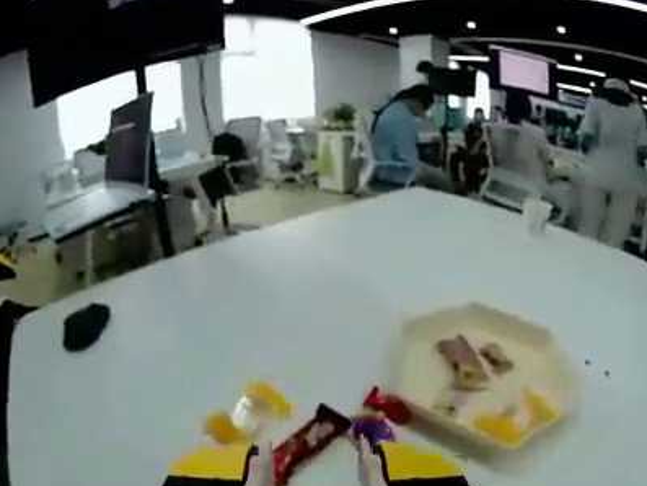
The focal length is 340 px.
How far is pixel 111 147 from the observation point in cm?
86.3

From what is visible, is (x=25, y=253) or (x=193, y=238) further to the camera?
(x=25, y=253)

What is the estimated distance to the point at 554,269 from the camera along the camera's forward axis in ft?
1.854

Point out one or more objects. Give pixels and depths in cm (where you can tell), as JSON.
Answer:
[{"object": "shallow hexagonal tray", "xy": [422, 354], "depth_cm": 36.0}, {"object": "purple sweet", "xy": [372, 431]}, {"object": "dark red bar", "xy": [308, 444], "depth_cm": 25.1}]

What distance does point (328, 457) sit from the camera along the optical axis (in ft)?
0.823

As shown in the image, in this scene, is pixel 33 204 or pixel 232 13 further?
pixel 232 13

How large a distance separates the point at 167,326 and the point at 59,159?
4.202 m

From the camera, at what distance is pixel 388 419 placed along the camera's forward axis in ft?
0.939

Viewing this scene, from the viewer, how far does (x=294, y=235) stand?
2.426 feet

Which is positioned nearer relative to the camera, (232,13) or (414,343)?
(414,343)

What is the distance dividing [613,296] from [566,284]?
108mm

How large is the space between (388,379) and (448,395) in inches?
2.68

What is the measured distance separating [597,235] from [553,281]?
1.776 metres

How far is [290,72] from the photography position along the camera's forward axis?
511.8 centimetres

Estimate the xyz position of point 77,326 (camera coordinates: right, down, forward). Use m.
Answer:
(-0.352, 0.109, 0.390)

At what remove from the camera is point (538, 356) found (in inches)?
13.03

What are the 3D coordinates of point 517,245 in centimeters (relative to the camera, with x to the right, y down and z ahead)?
(42.4, -0.5, 67.3)

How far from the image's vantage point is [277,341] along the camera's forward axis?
405 millimetres
